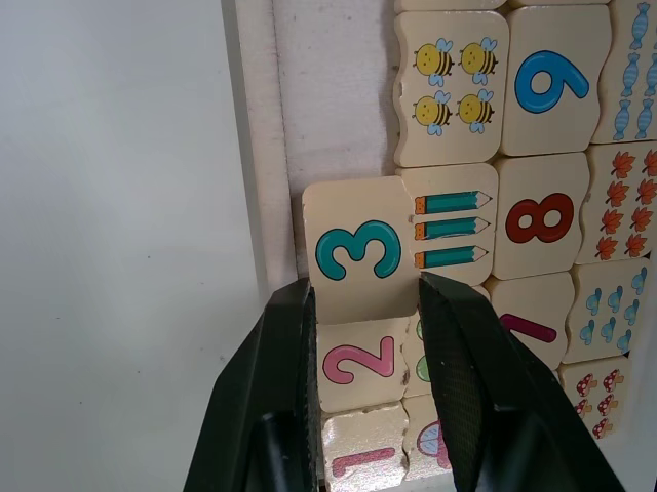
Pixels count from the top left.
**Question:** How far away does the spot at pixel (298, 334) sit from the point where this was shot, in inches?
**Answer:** ~2.8 in.

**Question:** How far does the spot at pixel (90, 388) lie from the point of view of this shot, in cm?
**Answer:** ~11.0 cm.

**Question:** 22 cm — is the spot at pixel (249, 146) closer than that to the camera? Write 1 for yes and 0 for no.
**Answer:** 1

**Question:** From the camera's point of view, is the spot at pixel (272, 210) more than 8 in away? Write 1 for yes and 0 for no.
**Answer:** 0

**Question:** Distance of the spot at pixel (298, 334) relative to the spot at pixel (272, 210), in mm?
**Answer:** ~39 mm.

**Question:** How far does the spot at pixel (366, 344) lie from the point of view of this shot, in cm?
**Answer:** ~11.5 cm.

